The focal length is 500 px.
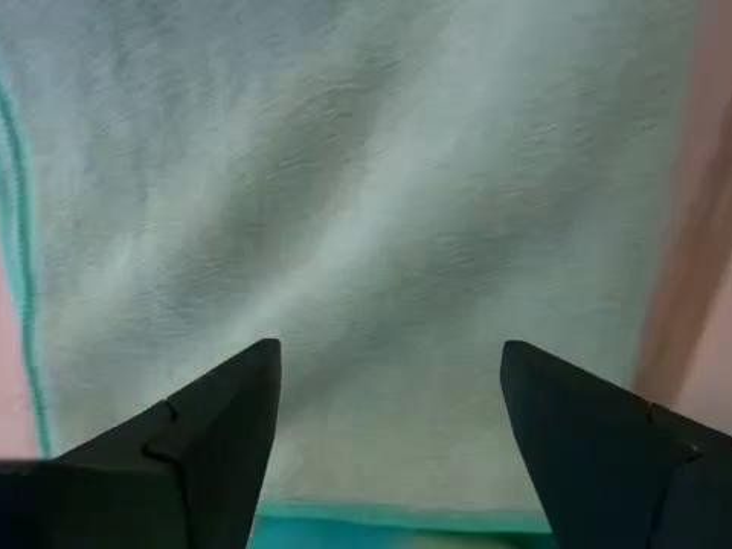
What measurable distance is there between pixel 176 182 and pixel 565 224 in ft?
0.38

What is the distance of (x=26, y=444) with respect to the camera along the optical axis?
180 millimetres

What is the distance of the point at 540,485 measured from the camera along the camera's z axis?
91 millimetres

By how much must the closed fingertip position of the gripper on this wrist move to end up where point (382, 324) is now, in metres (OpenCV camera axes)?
(-0.003, -0.004, 0.048)

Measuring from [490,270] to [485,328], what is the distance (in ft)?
0.06

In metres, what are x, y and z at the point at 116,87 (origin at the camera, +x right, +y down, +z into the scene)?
(-0.073, -0.055, 0.143)

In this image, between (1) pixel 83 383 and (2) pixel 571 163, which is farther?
(1) pixel 83 383

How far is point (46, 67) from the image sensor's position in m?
0.14

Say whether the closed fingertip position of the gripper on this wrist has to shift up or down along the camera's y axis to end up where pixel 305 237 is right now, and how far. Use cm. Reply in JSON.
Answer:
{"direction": "up", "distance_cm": 3.1}

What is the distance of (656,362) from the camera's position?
156 mm

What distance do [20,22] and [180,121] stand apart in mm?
53

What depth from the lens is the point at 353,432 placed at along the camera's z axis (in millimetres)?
170

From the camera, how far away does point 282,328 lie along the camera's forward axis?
6.32 inches

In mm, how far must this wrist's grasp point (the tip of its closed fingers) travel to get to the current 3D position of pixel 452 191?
59

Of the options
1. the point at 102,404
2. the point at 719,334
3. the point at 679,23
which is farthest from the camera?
the point at 102,404

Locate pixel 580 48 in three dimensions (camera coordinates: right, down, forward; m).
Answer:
(0.057, -0.060, 0.132)

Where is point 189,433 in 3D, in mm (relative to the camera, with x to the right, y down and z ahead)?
(-23, 21, 63)

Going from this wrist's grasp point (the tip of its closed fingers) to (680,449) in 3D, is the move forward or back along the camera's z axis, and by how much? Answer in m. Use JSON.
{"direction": "back", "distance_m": 0.048}

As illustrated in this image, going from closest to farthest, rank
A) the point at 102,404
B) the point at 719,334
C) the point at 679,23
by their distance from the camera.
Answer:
the point at 679,23
the point at 719,334
the point at 102,404

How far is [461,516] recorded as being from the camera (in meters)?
0.18

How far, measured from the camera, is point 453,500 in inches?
6.89

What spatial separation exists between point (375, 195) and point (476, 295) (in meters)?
0.04

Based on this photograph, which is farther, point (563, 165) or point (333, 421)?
point (333, 421)

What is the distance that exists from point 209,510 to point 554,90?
0.426 feet

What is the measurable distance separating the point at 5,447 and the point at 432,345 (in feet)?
0.54

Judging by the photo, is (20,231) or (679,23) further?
(20,231)

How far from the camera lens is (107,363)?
0.17m
